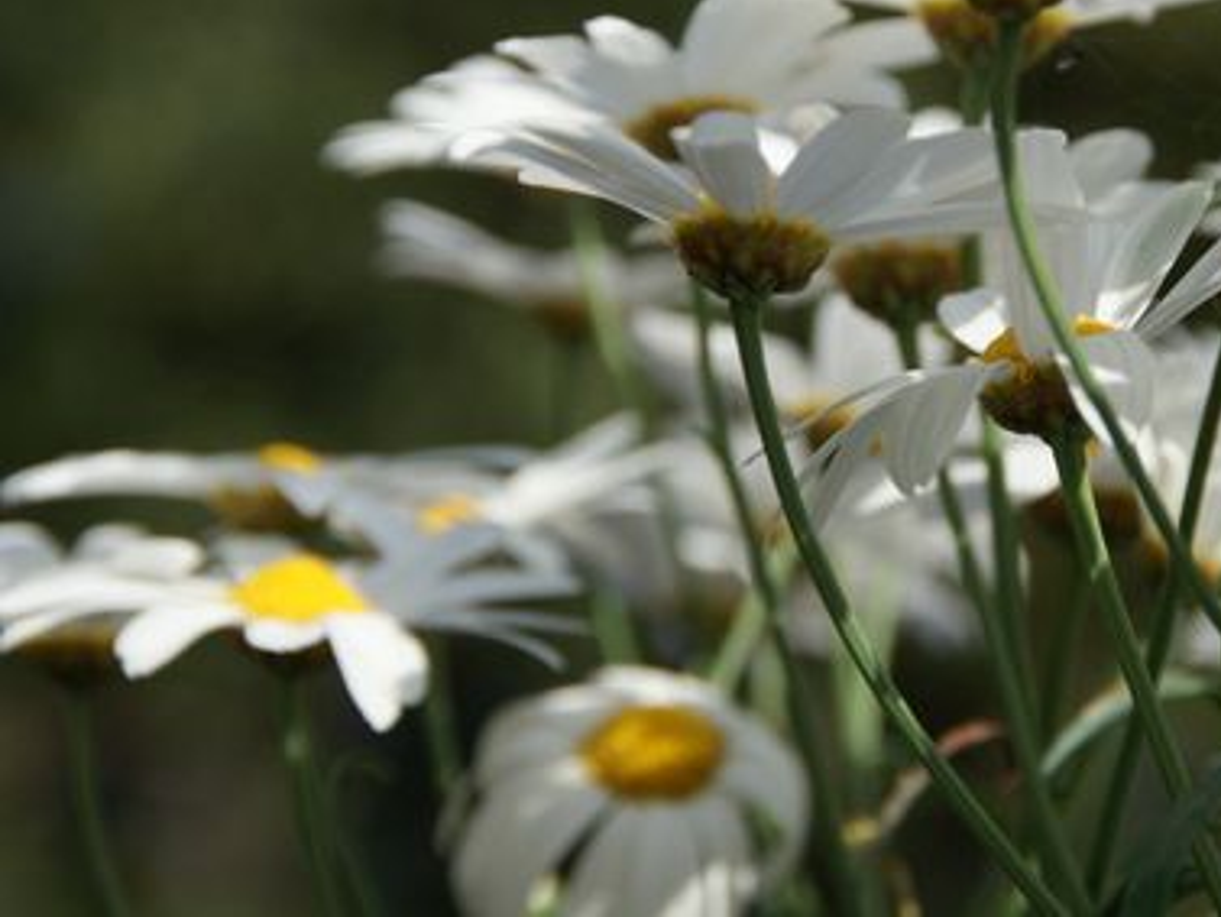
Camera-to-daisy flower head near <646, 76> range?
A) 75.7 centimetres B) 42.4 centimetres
B) 42.4 centimetres
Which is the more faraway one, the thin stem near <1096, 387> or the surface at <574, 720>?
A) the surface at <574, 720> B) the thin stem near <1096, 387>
A) the surface at <574, 720>
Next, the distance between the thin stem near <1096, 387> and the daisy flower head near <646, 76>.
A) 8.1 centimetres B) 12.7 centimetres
B) 12.7 centimetres
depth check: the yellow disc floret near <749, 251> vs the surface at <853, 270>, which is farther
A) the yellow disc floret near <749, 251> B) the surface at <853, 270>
B) the surface at <853, 270>
